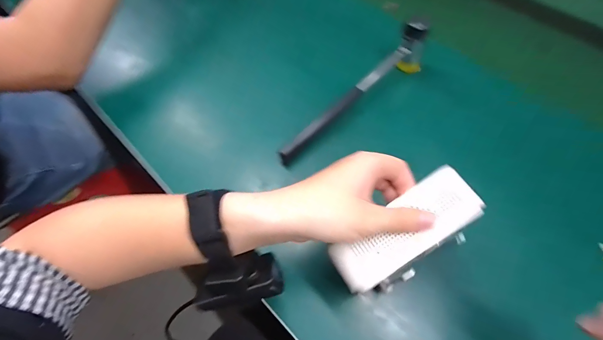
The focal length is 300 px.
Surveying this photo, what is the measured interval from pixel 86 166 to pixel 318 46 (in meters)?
0.565

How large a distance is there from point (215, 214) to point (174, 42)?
1.511 feet

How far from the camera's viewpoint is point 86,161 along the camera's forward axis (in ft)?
2.032

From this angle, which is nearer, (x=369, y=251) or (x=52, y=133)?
(x=369, y=251)

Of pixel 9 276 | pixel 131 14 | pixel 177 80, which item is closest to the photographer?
pixel 9 276

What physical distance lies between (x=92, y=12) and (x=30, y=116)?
0.343 metres

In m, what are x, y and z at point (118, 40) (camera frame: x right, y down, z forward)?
(-0.302, -0.213, 0.496)

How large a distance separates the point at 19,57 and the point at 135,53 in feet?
0.648

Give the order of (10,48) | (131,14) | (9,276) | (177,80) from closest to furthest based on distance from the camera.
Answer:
(9,276) → (10,48) → (131,14) → (177,80)

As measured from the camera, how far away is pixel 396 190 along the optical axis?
0.252 m

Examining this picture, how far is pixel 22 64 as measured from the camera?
0.343 metres

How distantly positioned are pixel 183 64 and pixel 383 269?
0.522m

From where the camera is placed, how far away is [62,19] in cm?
36.9

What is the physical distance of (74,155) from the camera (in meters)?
0.611

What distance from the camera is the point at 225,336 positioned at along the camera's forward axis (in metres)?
0.474

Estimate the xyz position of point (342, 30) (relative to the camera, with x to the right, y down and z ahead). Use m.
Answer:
(0.097, -0.326, 0.706)

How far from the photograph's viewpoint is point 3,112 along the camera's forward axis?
0.574 m

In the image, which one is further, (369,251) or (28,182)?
(28,182)

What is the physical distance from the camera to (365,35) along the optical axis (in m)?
0.709

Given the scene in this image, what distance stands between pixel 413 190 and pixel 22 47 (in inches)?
17.40

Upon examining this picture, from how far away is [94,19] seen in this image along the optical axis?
0.406 metres

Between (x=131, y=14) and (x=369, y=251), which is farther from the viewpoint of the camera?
(x=131, y=14)

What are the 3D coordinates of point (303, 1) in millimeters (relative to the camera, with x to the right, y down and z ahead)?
(4, -377, 673)
